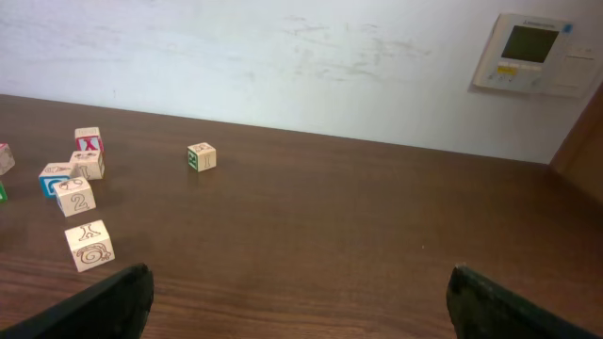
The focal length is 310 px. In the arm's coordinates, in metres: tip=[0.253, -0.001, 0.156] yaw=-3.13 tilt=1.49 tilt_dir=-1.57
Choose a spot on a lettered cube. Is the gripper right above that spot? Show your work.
Lettered cube: pixel (89, 240)
Where the gripper would land: below the picture
Error right in the picture ≈ -0.173 m
Error up in the picture ≈ 0.139 m
Picture right, in the arm's axes = (cos(yaw), sin(yaw)) = (cos(-3.13), sin(-3.13)) = (-1.000, -0.012)
Picture up, in the arm's axes = (-sin(yaw), cos(yaw)) = (0.012, -1.000)
Move = error right × picture right + error up × picture up = -0.173 × (-1.000, -0.012) + 0.139 × (0.012, -1.000) = (0.175, -0.137) m
Goal = tip + move = (0.253, -0.001) + (0.175, -0.137) = (0.428, -0.138) m
Length of the move = √(0.175² + (-0.137)²) = 0.222 m
Lined up (within 0.02 m)? 0.222 ≥ 0.02, so no
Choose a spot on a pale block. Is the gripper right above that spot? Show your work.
Pale block: pixel (73, 189)
Where the gripper would land: below the picture
Error right in the picture ≈ -0.232 m
Error up in the picture ≈ 0.210 m
Picture right, in the arm's axes = (cos(yaw), sin(yaw)) = (cos(-3.13), sin(-3.13)) = (-1.000, -0.012)
Picture up, in the arm's axes = (-sin(yaw), cos(yaw)) = (0.012, -1.000)
Move = error right × picture right + error up × picture up = -0.232 × (-1.000, -0.012) + 0.210 × (0.012, -1.000) = (0.235, -0.207) m
Goal = tip + move = (0.253, -0.001) + (0.235, -0.207) = (0.488, -0.208) m
Length of the move = √(0.235² + (-0.207)²) = 0.313 m
Lined up (within 0.02 m)? 0.313 ≥ 0.02, so no
